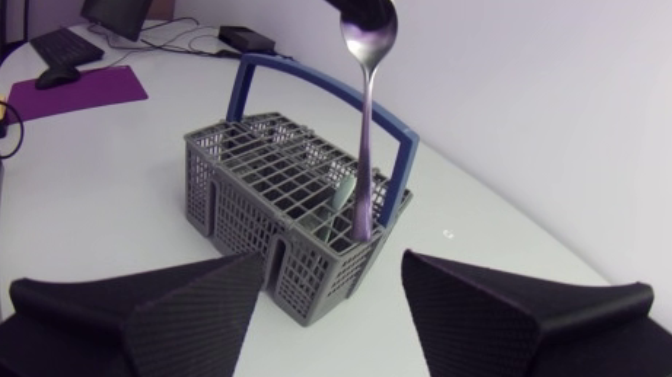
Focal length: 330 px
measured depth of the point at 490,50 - 0.641 m
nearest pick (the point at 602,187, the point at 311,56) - the point at 602,187
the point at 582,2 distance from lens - 0.458 m
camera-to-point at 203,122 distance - 0.598 m
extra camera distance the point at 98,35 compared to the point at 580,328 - 0.859 m
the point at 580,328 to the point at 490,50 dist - 0.753 m
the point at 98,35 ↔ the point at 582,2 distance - 1.476 m
